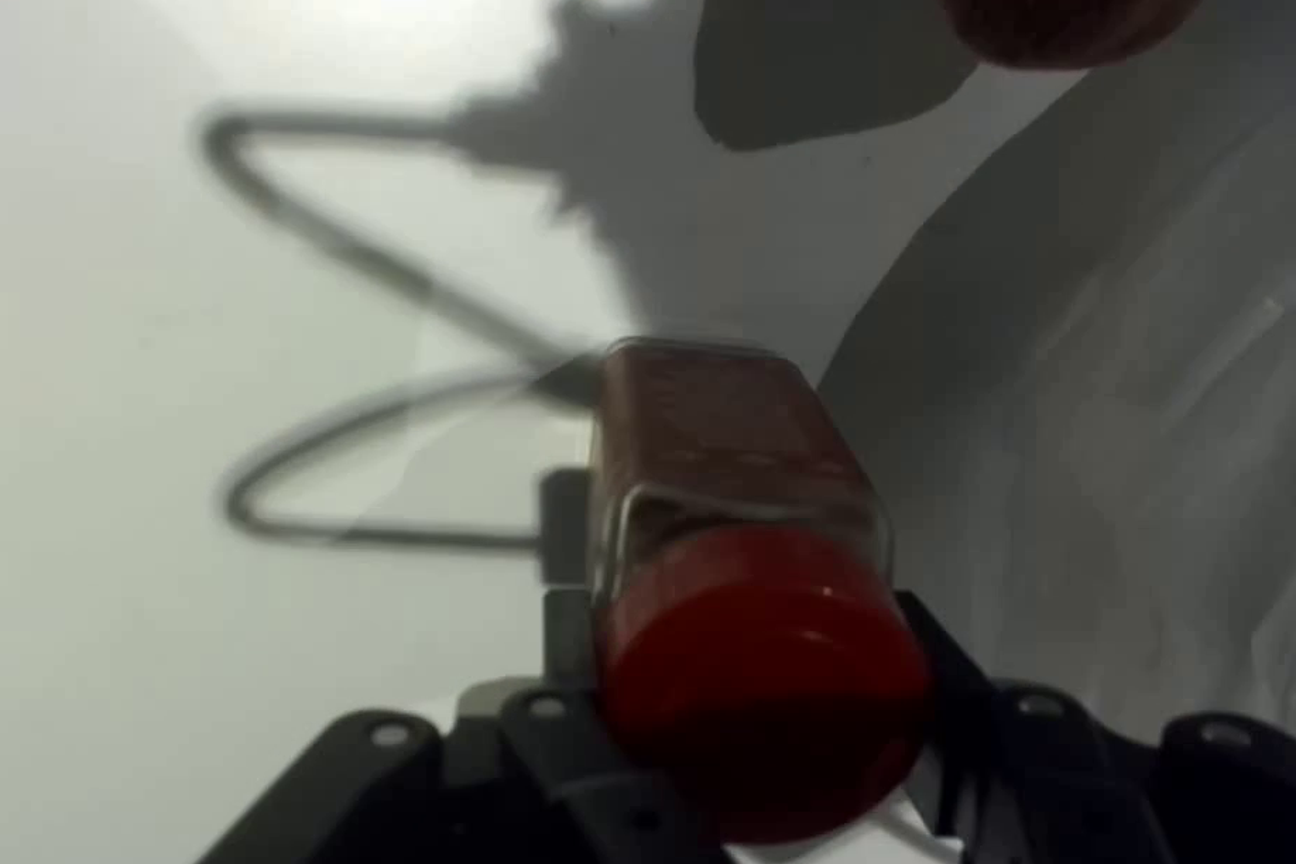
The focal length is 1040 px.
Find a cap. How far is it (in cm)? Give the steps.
Location: (768, 681)
Opposite edges: (650, 560), (884, 795)
Span in pixels = √((884 − 650)² + (795 − 560)²) = 332 px
True span ≈ 4.3 cm
Distance from the camera = focal length × true span / span in pixels = 1040 × 4.3 / 332 = 13.5 cm
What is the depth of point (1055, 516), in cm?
18.4
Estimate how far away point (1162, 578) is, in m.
0.161
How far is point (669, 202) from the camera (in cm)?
21.1
